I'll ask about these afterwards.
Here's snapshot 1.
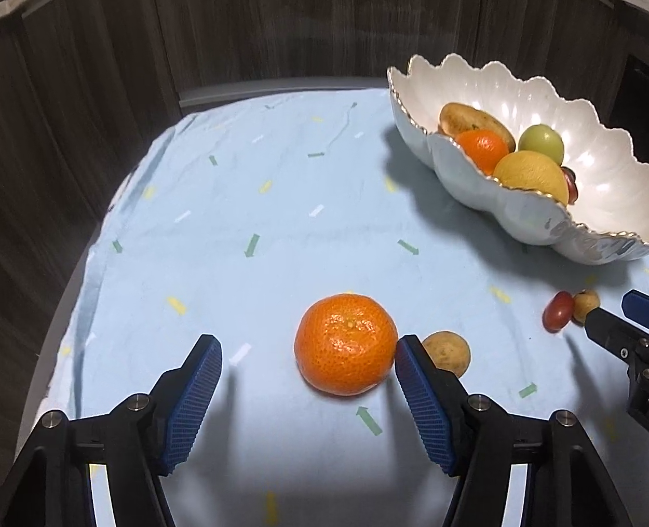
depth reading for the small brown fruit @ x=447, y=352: 0.132 m
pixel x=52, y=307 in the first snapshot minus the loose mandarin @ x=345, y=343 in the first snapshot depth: 0.458 m
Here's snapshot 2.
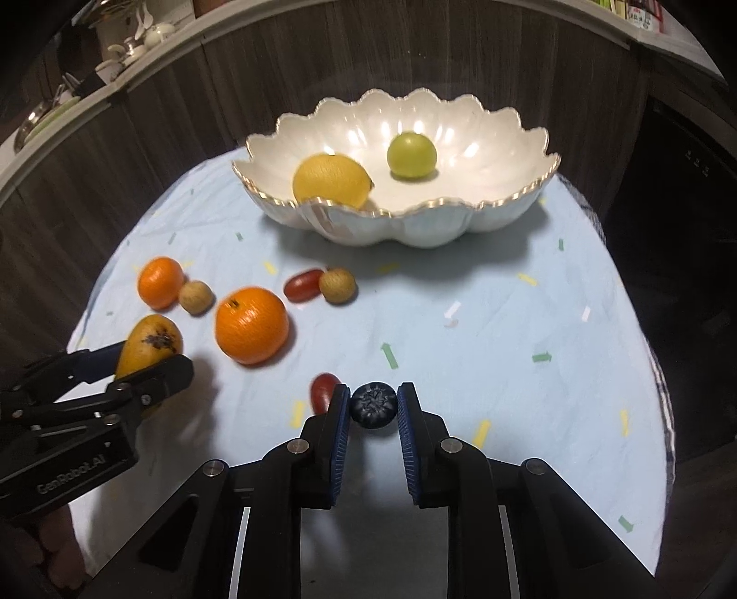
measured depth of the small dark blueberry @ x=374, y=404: 0.115 m
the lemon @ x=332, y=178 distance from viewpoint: 0.185 m
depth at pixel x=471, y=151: 0.260 m
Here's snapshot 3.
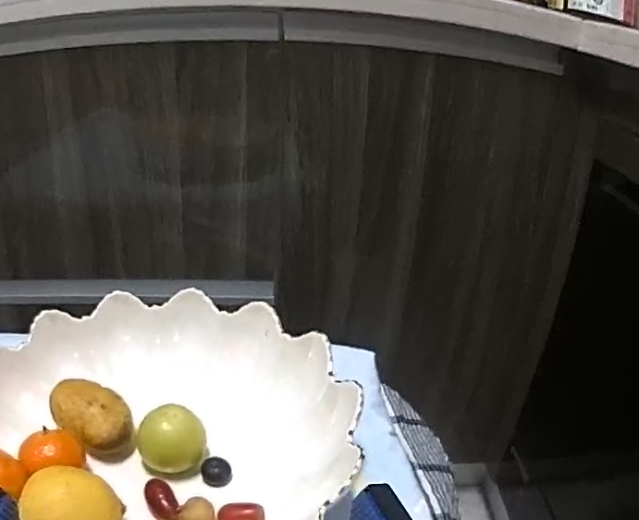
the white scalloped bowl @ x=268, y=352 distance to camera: 0.435 m
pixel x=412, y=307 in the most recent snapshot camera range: 0.780 m
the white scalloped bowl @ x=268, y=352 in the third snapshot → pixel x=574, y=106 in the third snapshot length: 0.525 m
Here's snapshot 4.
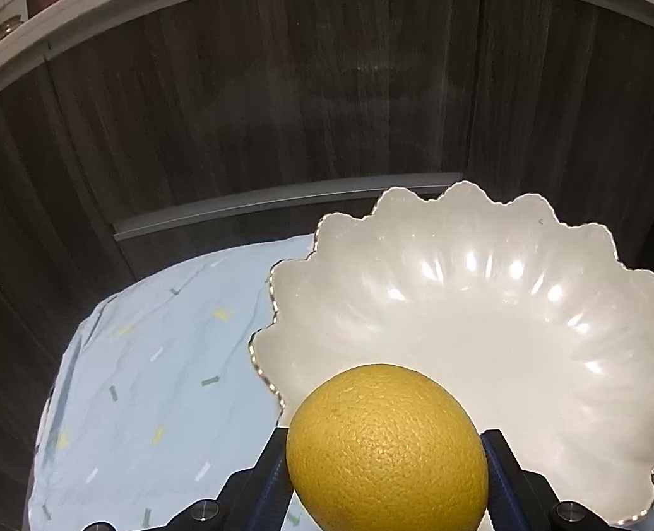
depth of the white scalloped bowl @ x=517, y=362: 0.248 m
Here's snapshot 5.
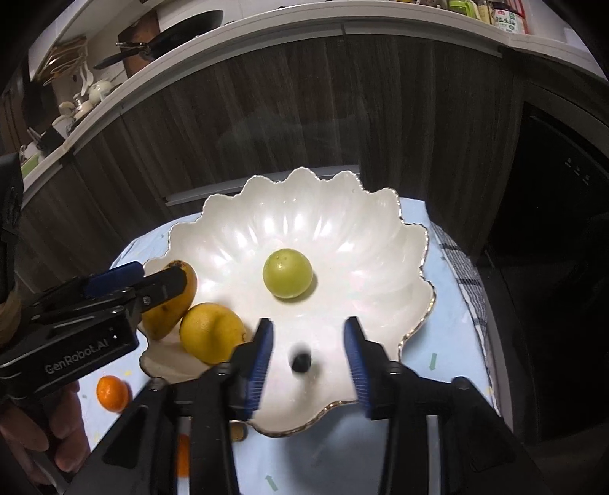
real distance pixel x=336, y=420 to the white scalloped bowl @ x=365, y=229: 0.186 m
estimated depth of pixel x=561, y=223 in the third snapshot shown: 0.736 m
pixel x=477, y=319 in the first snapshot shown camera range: 0.164 m
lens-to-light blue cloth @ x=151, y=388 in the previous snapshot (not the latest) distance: 0.272 m
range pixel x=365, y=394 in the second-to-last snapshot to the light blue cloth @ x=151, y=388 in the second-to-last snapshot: 0.242 m
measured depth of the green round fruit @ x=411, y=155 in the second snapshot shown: 0.225 m
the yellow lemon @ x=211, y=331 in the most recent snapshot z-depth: 0.169 m
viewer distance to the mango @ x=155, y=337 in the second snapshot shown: 0.115 m
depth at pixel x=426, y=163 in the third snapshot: 0.690 m
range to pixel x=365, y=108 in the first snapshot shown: 0.319 m
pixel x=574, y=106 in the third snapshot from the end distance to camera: 0.675 m
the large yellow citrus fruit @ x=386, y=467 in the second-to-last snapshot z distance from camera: 0.075 m
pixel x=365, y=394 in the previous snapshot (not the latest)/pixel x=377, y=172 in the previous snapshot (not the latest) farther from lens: pixel x=377, y=172 in the previous snapshot (not the latest)
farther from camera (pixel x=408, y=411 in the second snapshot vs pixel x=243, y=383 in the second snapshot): pixel x=243, y=383 in the second snapshot
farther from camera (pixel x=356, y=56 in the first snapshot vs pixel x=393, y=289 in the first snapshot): pixel x=356, y=56 in the first snapshot
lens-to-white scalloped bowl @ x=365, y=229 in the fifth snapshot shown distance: 0.242 m
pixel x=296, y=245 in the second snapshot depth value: 0.221 m
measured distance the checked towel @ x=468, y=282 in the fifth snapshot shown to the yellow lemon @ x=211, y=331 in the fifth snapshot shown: 0.257 m
